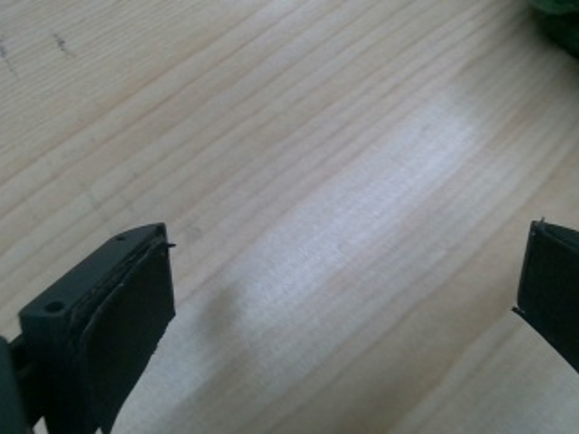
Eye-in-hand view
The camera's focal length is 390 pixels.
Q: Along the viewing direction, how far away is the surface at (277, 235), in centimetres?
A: 12.6 centimetres
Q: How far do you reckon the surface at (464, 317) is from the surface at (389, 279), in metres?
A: 0.024 metres
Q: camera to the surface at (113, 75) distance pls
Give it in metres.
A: 0.153 metres
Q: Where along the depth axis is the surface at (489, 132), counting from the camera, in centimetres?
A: 13.2 centimetres
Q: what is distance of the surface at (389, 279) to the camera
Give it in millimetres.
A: 119 millimetres
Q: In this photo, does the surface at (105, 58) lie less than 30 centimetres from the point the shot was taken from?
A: yes
